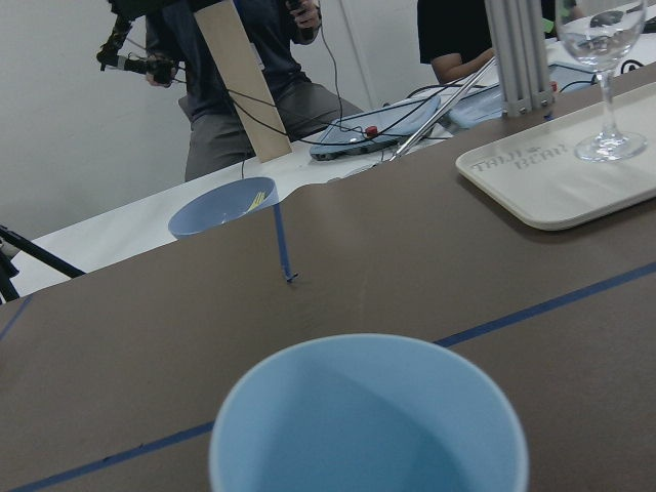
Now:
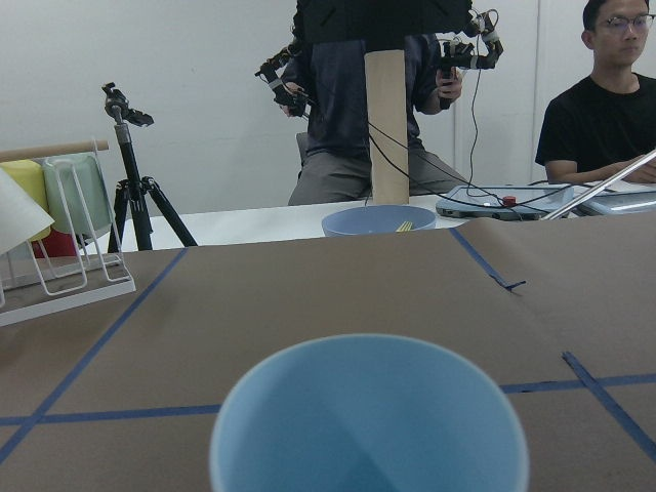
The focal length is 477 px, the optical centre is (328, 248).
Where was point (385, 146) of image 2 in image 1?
[247, 106]
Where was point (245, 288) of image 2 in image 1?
[65, 339]
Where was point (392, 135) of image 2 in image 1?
[250, 94]
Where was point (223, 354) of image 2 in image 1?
[18, 432]
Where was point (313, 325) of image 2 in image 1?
[104, 375]
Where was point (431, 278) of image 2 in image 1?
[229, 283]
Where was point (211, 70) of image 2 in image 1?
[82, 47]
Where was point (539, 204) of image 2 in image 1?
[401, 127]
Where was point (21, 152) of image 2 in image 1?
out of view
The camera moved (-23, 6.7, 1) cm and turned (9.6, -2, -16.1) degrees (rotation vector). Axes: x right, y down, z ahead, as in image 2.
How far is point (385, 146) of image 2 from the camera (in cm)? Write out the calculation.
Match in image 1: (247, 106)
Lens distortion: small
Corrected for the turn = (247, 106) rotated by (-9.6, 2, 16.1) degrees = (296, 175)
Parallax in x = 296 - 385 = -89 px
Pixels from centre = 296 - 328 = -32 px
Depth = (focal length * move right - pixels from centre * move ahead) / parallax = (477 * (-23) - (-32) * 1) / (-89) = (-10971 - (-32)) / (-89) = -10939 / (-89) = 122.9 cm
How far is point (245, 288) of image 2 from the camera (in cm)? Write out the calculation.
Match in image 1: (65, 339)
Lens distortion: small
Corrected for the turn = (65, 339) rotated by (-9.6, 2, 16.1) degrees = (52, 344)
Parallax in x = 52 - 245 = -193 px
Pixels from centre = 52 - 328 = -276 px
Depth = (focal length * move right - pixels from centre * move ahead) / parallax = (477 * (-23) - (-276) * 1) / (-193) = (-10971 - (-276)) / (-193) = -10695 / (-193) = 55.4 cm
